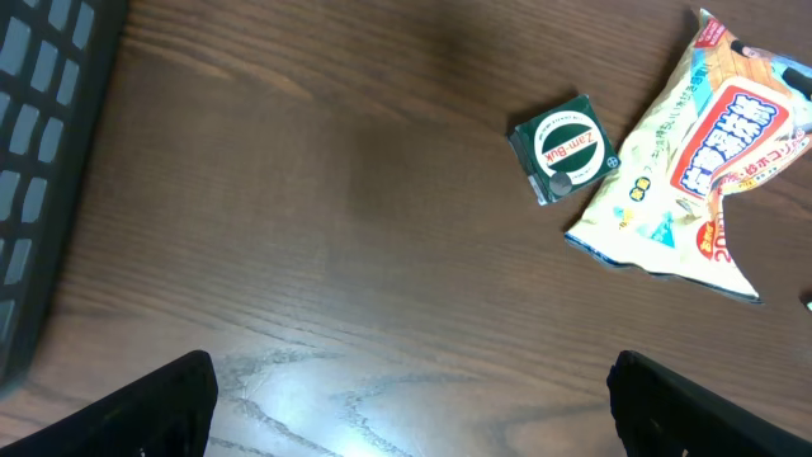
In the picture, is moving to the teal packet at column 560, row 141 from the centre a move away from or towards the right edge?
towards

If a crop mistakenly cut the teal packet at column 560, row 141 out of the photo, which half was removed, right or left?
right

